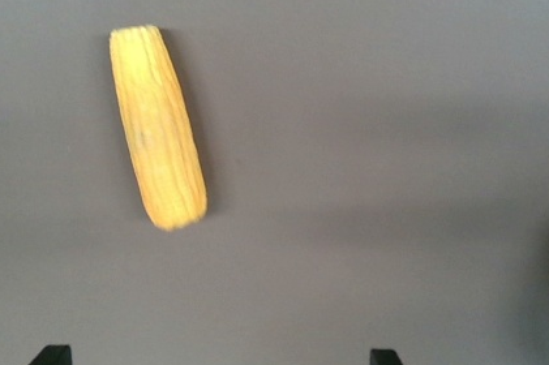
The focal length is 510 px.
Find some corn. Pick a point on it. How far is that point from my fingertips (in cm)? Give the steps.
Where the fingertips would meet: pixel (225, 360), depth ≈ 16.4 cm
Corn: pixel (153, 108), depth ≈ 36.2 cm
Ahead = object depth − fingertip depth = 36.2 − 16.4 = 19.8 cm
Right of the fingertips ≈ -6.5 cm
Down from the fingertips ≈ -10.8 cm
Distance = √(ahead² + right² + down²) = √(19.8² + (-6.5)² + (-10.8)²) = 23.5 cm
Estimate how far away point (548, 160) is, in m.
0.415
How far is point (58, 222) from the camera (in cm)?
43.3
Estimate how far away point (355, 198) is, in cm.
42.6
